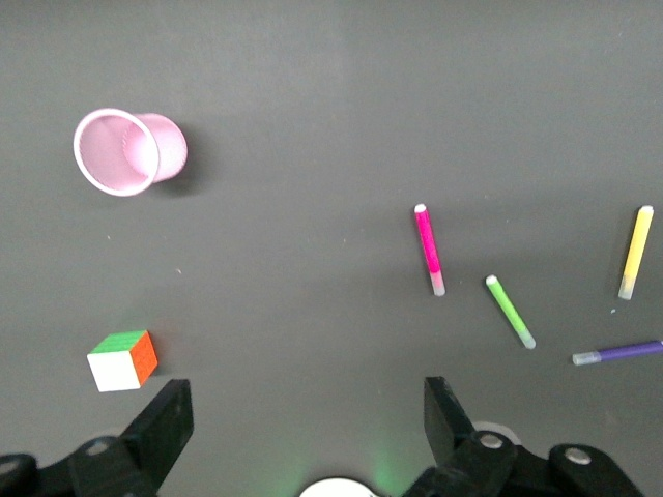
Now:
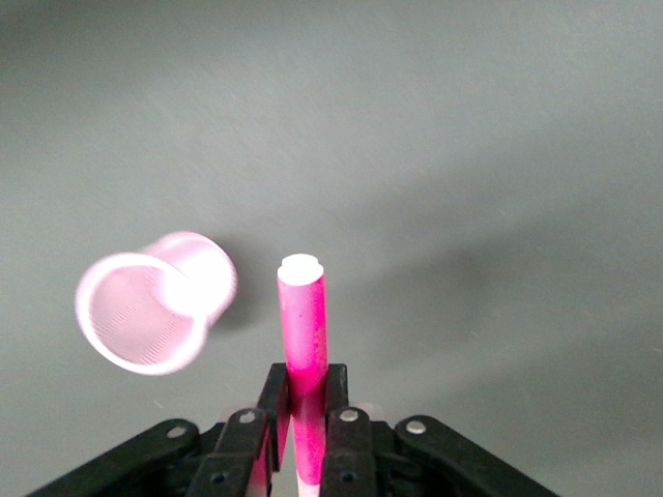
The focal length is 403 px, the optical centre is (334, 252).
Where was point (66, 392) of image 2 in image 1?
[39, 211]
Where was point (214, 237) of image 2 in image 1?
[178, 122]
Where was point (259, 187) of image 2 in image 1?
[218, 95]
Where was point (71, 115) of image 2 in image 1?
[90, 0]
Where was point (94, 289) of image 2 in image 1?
[87, 124]
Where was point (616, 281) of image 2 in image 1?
[444, 227]
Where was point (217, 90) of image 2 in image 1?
[203, 16]
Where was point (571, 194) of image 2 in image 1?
[427, 159]
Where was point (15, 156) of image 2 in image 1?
[38, 18]
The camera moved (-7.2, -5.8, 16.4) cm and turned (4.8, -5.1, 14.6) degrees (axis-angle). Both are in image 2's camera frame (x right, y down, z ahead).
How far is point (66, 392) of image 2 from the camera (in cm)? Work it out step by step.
Same point in image 1: (39, 211)
Lens distortion: small
Without the rotation = (39, 211) rotated by (-4.8, 5.1, -14.6) degrees = (93, 313)
Disparity in y = 313 − 392 = -79 px
Pixels from centre = 313 − 252 = 61 px
Depth = (focal length × move down − pixels from centre × move ahead) ÷ disparity = (403 × (-5.8) − 61 × 16.4) ÷ (-79) = (-2337.4 − 1000.4) ÷ (-79) = -3337.8 ÷ (-79) = 42.3 cm
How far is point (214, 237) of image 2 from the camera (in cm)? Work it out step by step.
Same point in image 1: (178, 122)
Lens distortion: small
Without the rotation = (178, 122) rotated by (-4.8, 5.1, -14.6) degrees = (198, 198)
Disparity in y = 198 − 237 = -39 px
Pixels from centre = 198 − 252 = -54 px
Depth = (focal length × move down − pixels from centre × move ahead) ÷ disparity = (403 × (-5.8) − (-54) × 16.4) ÷ (-39) = (-2337.4 − (-885.6)) ÷ (-39) = -1451.8 ÷ (-39) = 37.2 cm
